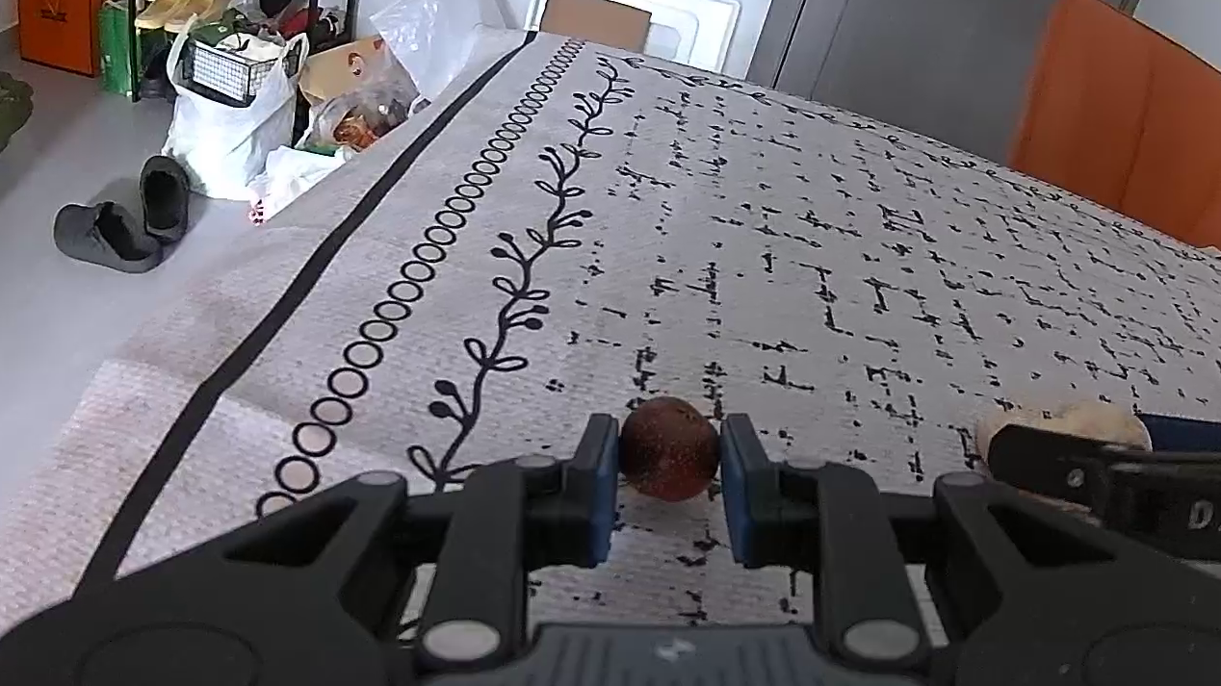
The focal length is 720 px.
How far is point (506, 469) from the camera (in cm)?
9.7
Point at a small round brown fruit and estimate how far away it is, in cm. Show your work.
Pixel: (666, 437)
Opposite edges: (669, 397), (669, 501)
Size in pixels = 501 - 397 = 104 px
Real size ≈ 2.1 cm
Depth = focal length × real size / size in pixels = 720 × 2.1 / 104 = 14.5 cm
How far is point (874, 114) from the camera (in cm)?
166.2
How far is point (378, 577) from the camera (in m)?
0.075
